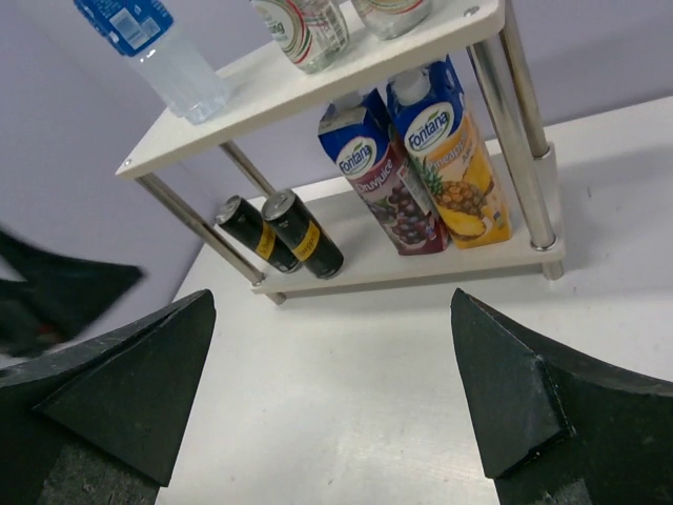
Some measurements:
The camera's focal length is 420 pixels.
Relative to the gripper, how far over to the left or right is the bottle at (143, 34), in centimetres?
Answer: Best guess: 20.1 centimetres to the left.
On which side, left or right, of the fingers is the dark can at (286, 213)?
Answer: I'd say left.
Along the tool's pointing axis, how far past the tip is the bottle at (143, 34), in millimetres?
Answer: The bottle at (143, 34): 351 millimetres.
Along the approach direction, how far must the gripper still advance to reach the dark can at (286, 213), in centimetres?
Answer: Close to 30.2 centimetres.
